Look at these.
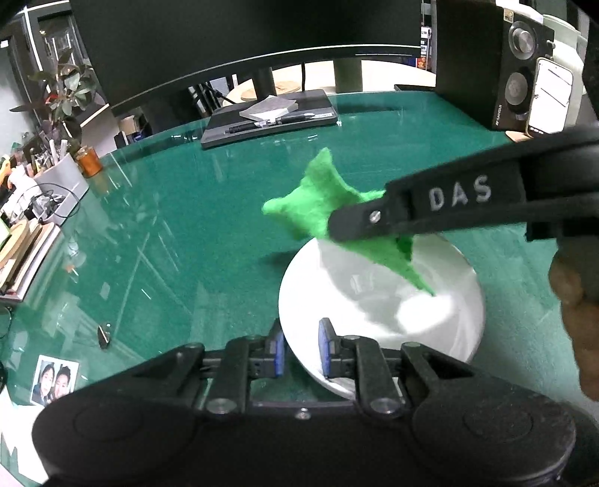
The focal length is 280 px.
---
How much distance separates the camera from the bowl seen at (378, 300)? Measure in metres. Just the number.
0.167
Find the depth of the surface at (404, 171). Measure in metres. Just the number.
0.309
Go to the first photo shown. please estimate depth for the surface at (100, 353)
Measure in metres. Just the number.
0.198
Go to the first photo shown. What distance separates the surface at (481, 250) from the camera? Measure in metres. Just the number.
0.219
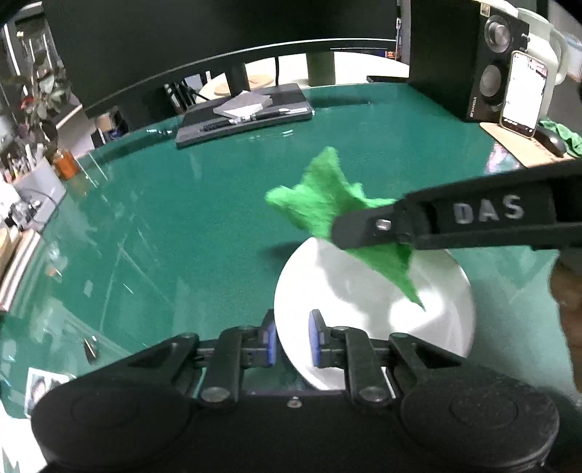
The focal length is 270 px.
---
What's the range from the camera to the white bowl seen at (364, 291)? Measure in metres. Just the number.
0.173
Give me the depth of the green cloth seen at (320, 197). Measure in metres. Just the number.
0.166
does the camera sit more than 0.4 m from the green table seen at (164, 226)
no
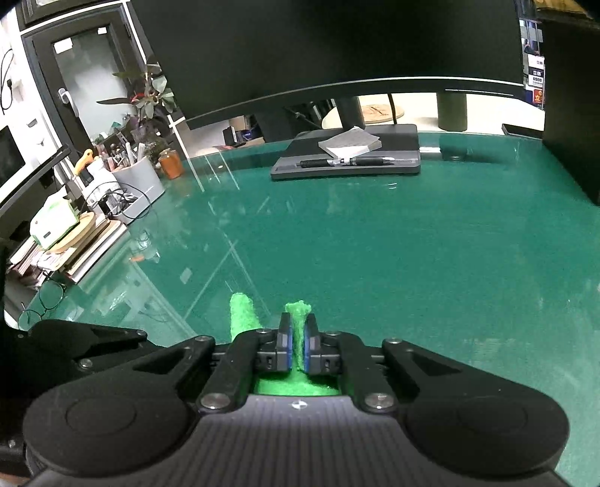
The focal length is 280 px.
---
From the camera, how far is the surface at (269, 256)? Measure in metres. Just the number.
0.300
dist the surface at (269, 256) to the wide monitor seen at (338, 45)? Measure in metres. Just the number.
0.287
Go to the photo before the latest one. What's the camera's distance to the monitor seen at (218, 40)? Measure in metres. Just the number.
0.303
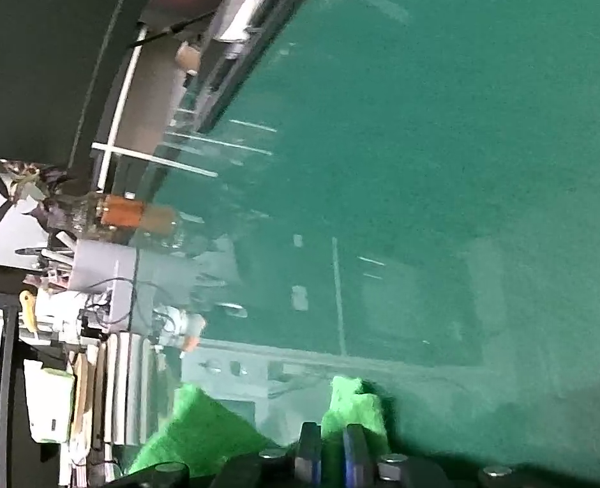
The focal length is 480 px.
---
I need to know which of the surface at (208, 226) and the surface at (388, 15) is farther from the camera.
surface at (208, 226)
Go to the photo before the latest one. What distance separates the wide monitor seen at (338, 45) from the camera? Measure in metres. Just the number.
0.284
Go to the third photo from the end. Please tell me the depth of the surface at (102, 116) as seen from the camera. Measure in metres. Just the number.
1.447
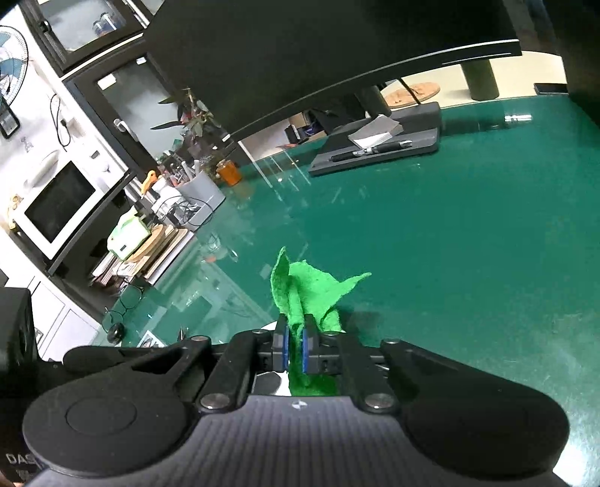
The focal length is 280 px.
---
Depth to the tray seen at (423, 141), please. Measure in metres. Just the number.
0.341
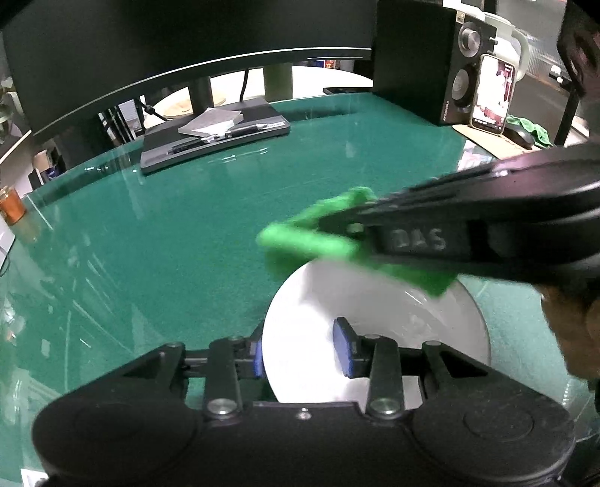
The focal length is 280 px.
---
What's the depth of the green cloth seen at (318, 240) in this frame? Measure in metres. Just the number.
0.148
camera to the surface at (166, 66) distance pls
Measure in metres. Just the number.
0.274
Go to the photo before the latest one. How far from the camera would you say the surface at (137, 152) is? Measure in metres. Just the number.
1.061
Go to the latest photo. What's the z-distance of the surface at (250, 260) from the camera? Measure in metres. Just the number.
0.232
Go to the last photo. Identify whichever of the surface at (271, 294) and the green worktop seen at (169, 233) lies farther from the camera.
green worktop seen at (169, 233)
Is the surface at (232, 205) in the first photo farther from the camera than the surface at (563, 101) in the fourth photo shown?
yes
